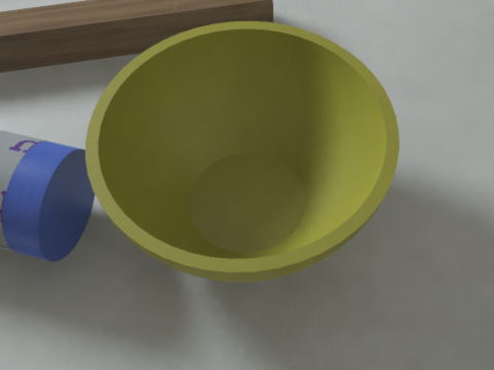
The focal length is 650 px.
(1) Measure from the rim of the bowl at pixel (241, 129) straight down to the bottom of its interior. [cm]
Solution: 5.1
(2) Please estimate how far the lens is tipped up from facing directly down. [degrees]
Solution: 33
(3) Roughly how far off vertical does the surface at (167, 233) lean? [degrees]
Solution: 35
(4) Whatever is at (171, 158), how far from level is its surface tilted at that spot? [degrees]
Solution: 51
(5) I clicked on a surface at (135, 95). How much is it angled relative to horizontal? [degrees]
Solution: 74
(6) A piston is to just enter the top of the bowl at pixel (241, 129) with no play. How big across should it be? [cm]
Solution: 10.8
